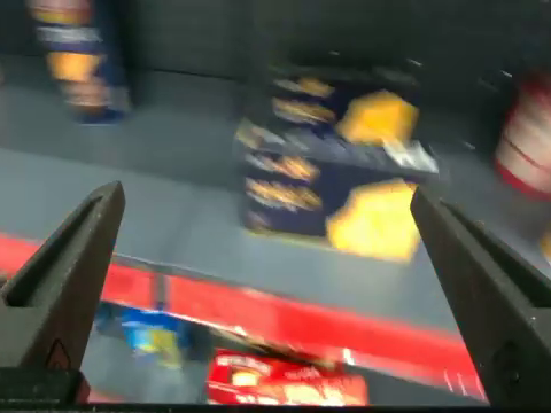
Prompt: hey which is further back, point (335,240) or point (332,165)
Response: point (335,240)

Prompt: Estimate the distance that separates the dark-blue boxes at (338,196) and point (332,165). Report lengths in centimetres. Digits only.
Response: 3.5

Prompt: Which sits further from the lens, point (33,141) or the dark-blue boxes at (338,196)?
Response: point (33,141)

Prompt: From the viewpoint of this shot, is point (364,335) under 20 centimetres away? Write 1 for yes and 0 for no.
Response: 0

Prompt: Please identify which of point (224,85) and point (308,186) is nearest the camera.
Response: point (308,186)

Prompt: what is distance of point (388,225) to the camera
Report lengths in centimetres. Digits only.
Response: 38.4

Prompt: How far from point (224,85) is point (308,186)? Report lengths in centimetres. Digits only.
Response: 26.5

